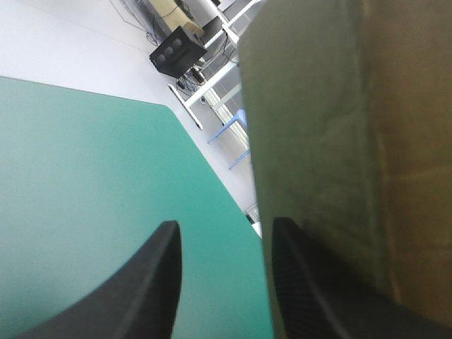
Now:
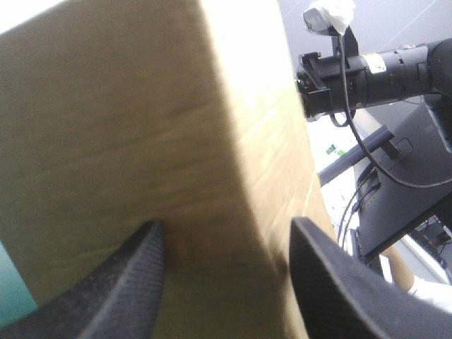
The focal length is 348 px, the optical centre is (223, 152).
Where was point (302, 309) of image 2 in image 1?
on the gripper
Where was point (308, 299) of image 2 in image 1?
on the gripper
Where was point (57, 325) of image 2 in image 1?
on the gripper
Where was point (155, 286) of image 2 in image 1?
on the gripper
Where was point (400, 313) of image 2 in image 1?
on the gripper
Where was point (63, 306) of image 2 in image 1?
on the gripper
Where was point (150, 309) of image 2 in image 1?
on the gripper
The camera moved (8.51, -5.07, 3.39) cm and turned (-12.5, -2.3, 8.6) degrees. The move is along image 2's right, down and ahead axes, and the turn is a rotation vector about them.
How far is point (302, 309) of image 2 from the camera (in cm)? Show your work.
Same point in image 1: it moves with the camera, so can't triangulate
Depth ≈ 10.6 cm
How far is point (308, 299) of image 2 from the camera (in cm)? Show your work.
Same point in image 1: it moves with the camera, so can't triangulate
Depth ≈ 9.9 cm
